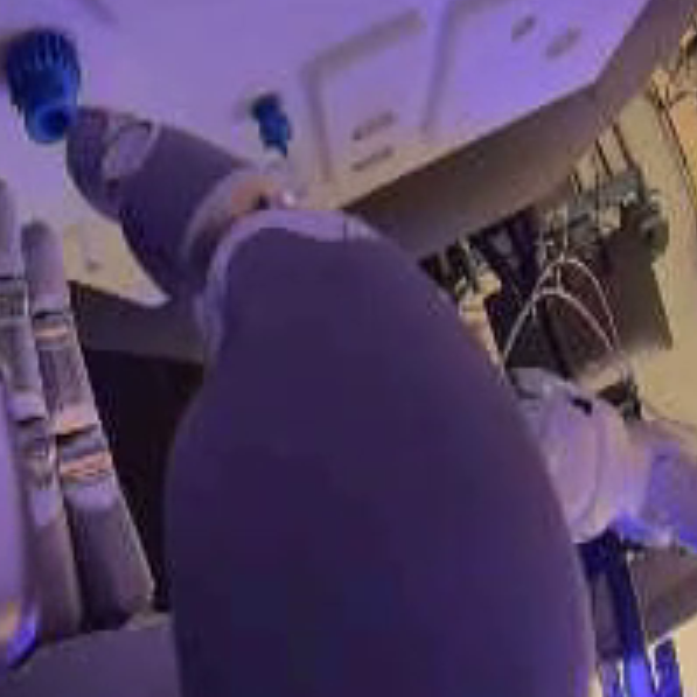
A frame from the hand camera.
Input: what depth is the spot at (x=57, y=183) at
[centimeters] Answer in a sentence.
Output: I'd estimate 16.7 cm.
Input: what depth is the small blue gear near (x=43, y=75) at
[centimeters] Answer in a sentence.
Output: I'd estimate 10.1 cm.
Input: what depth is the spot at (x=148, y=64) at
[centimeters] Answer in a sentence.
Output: I'd estimate 14.1 cm.
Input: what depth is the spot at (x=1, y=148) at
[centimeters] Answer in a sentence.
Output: I'd estimate 13.1 cm.
